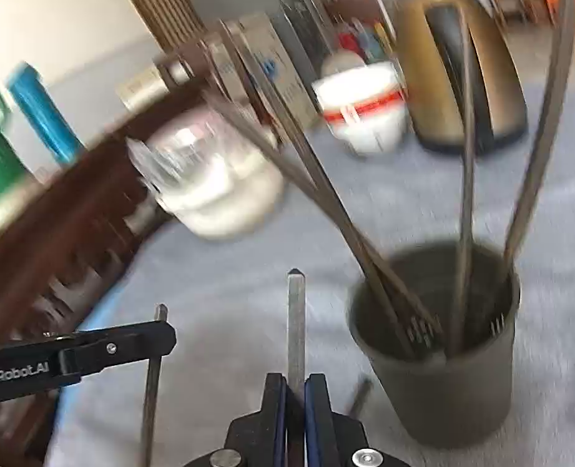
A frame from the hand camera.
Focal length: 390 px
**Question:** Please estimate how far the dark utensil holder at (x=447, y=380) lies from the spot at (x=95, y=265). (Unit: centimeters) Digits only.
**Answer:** 57.5

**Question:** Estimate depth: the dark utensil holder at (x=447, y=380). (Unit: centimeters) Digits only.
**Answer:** 14.5

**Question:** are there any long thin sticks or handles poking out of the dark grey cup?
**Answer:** yes, several long thin ones are sticking out of it.

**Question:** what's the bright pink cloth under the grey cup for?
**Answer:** the surface under the cup is actually greyish, not bright pink.

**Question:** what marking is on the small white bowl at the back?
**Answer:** a red band

